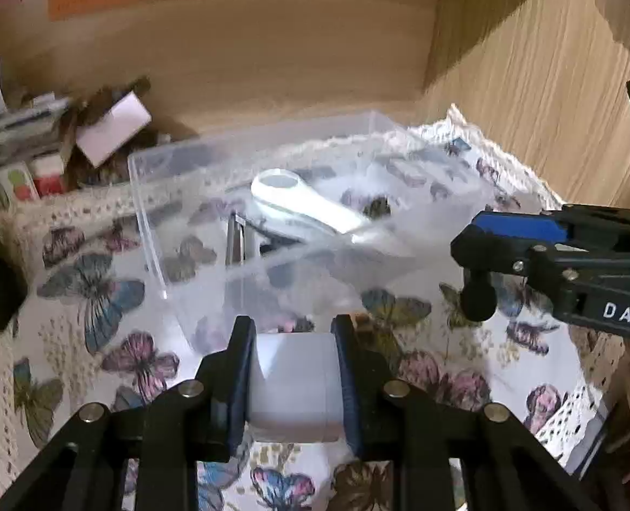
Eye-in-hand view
Operator: In this picture, how far from the camera is the white plug adapter @ [294, 388]? Tell me briefly.
Robot: That's 92 millimetres.
Operator: I'm trying to tell which is farther from the camera, the point at [203, 315] or the point at [212, 106]. Tell me briefly.
Robot: The point at [212, 106] is the more distant one.
Operator: What's the range from the camera to the point at [109, 288]? Tell me briefly.
Robot: Close to 217 millimetres.
Operator: What is the depth value of the point at [413, 3]? Tell me briefly.
Robot: 369 millimetres.
Operator: what is distance between the point at [114, 138] and the point at [272, 95]
Tell me briefly.
Robot: Straight line: 209 millimetres.
Operator: Which is at less depth: the point at [272, 95] or the point at [114, 138]? Tell me briefly.
Robot: The point at [114, 138] is closer.
